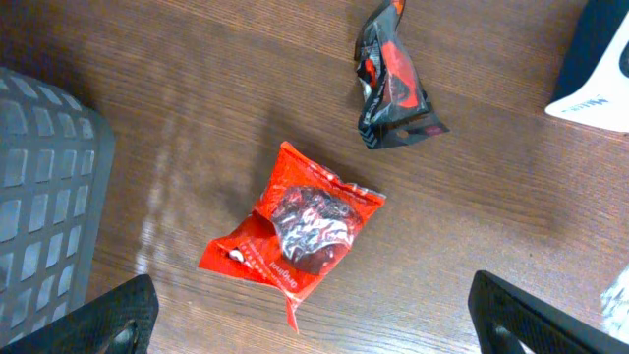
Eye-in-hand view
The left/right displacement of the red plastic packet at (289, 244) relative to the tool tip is 0.022 metres left.
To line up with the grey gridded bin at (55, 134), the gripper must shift left.
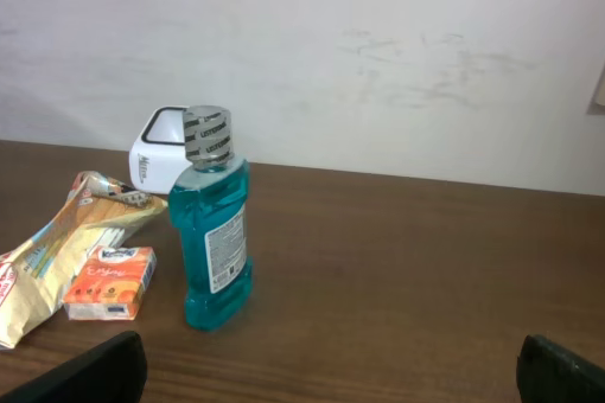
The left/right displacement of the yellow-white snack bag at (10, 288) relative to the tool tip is 0.242 metres left.
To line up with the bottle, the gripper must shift left.
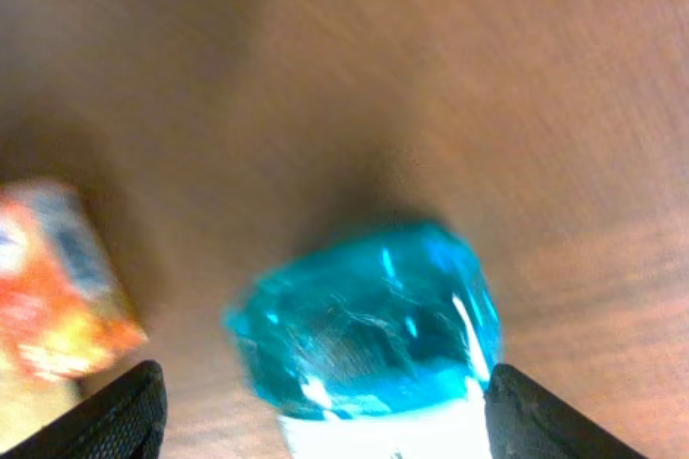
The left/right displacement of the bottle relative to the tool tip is 0.013 metres right.
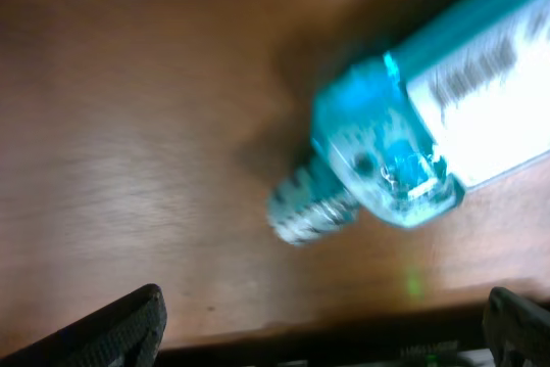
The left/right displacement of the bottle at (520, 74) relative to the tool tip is 0.060 metres right.
